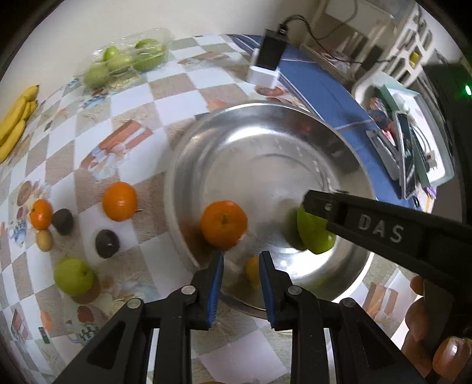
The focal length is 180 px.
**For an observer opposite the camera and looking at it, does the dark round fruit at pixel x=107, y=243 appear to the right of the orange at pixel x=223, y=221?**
yes

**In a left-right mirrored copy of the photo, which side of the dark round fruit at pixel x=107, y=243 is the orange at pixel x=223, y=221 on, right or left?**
left

